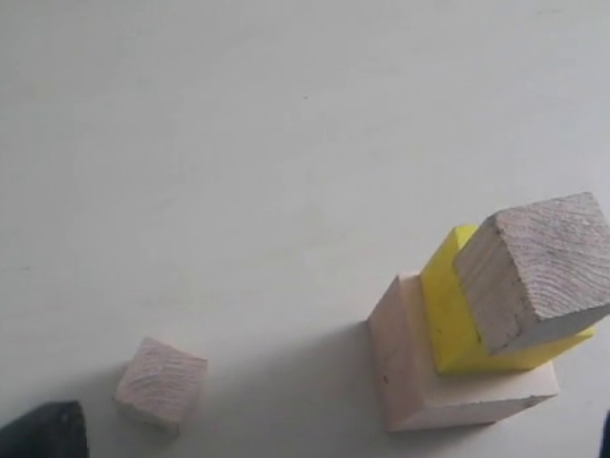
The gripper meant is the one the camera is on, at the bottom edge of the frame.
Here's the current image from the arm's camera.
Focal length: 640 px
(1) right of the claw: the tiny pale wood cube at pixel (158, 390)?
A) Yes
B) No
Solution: B) No
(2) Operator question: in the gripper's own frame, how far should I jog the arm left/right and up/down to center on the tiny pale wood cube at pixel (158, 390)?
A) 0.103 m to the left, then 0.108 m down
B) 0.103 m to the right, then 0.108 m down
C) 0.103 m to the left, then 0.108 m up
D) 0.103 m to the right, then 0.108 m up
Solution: A) 0.103 m to the left, then 0.108 m down
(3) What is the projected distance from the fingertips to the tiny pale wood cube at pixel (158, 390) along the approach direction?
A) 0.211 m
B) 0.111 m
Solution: A) 0.211 m
